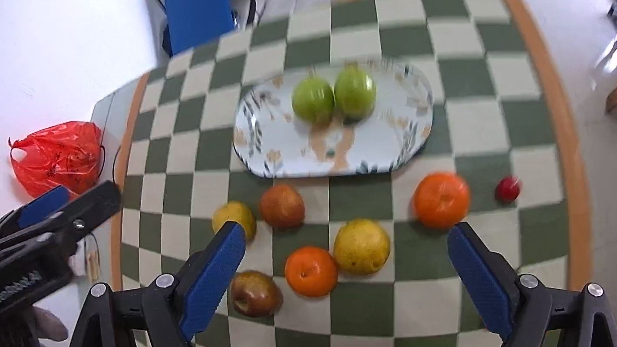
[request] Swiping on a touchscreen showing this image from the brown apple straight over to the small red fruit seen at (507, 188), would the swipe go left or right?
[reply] Right.
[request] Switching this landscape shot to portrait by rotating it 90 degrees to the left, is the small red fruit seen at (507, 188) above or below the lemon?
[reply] Above.
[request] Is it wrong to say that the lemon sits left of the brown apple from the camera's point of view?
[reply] Yes.
